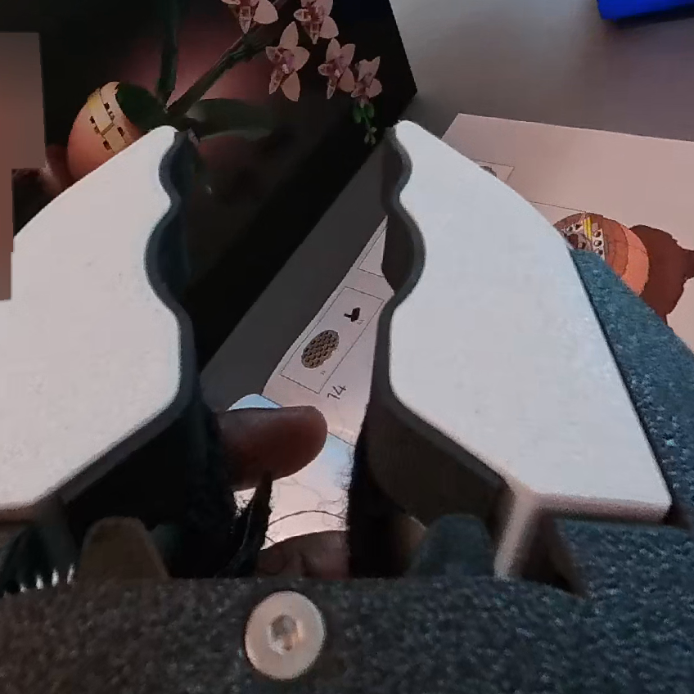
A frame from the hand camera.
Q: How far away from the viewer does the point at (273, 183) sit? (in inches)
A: 12.4 in
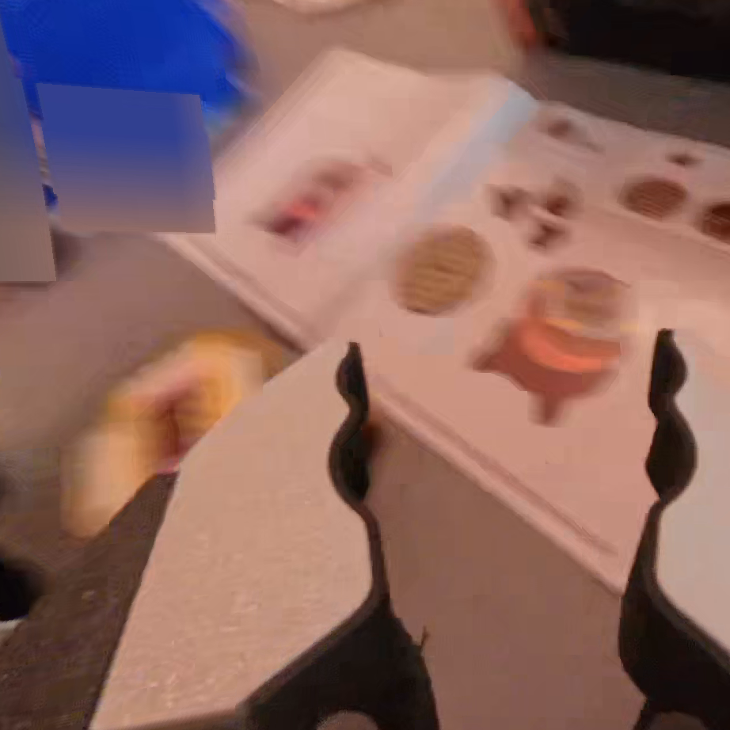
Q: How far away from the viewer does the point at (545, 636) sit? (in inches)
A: 7.5 in
